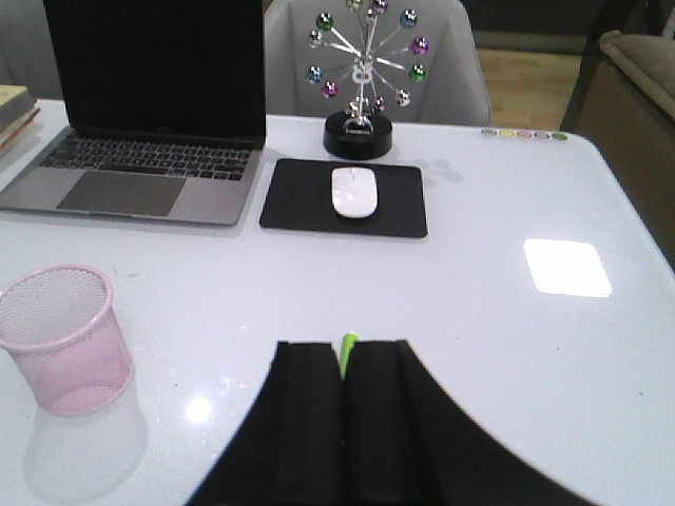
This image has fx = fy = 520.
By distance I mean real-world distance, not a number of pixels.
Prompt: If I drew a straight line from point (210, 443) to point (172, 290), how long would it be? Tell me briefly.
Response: 0.183 metres

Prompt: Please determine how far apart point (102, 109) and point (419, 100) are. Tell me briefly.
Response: Around 0.535 metres, point to point.

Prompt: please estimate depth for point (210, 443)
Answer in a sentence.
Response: I'd estimate 0.425 metres.

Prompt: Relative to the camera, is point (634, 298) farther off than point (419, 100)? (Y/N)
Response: N

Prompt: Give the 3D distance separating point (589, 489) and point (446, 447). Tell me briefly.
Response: Roughly 0.410 metres in a straight line.

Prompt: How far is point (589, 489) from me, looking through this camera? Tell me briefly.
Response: About 0.408 metres from the camera.

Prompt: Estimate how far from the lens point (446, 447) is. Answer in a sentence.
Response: It's about 0.078 metres away.

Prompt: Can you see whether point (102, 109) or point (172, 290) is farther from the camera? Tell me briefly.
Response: point (102, 109)

